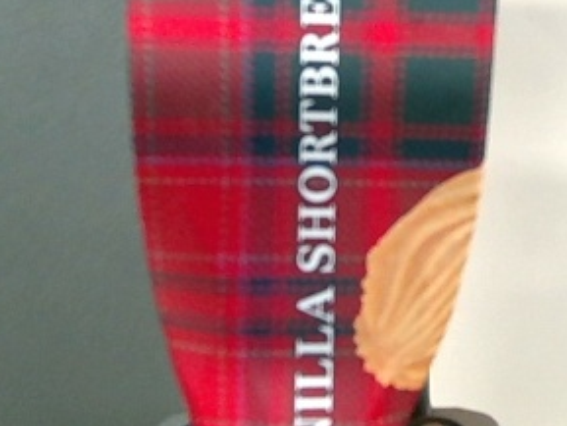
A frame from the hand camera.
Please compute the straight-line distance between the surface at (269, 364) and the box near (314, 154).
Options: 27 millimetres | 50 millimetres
27 millimetres

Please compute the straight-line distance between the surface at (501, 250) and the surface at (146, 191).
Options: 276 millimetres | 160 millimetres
276 millimetres

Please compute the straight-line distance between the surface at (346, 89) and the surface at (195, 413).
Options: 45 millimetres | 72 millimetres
45 millimetres

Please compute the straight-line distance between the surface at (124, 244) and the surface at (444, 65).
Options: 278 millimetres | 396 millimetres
278 millimetres

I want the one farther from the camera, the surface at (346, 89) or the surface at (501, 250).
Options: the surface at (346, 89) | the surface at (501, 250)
the surface at (501, 250)

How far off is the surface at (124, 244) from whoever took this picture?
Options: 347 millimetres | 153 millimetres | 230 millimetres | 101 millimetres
347 millimetres

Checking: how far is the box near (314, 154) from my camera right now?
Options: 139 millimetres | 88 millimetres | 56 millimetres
88 millimetres

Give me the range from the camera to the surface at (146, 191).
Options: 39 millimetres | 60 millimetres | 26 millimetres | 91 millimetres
91 millimetres

